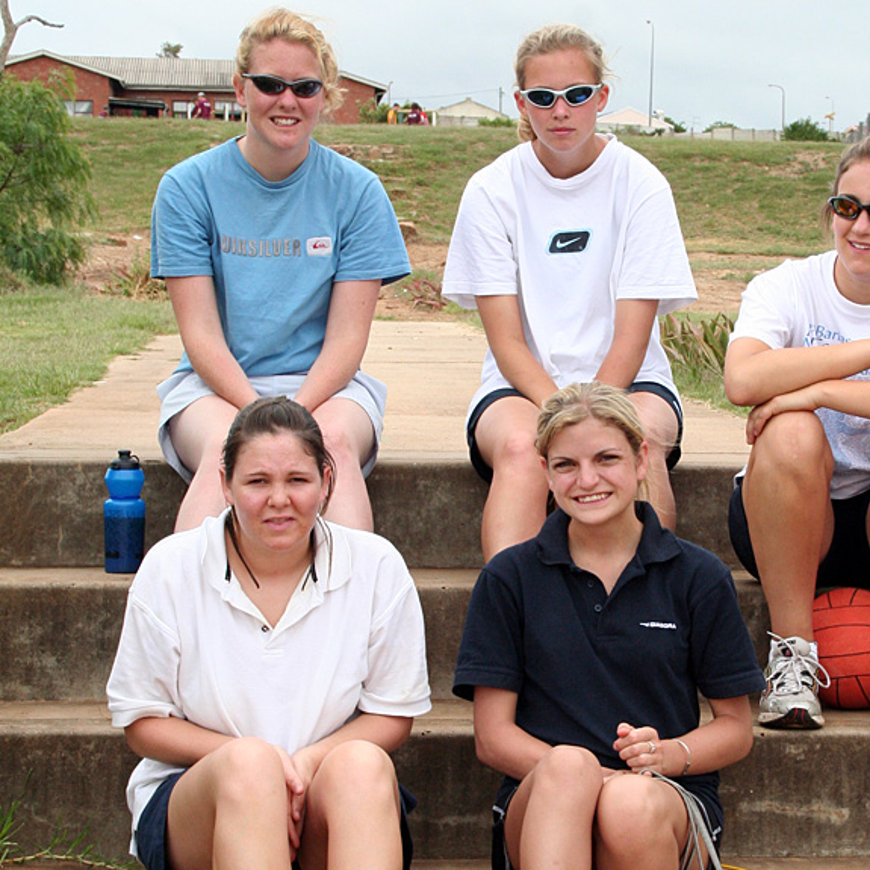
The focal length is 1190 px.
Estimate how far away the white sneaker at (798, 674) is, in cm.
290.4
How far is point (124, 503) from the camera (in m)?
3.22
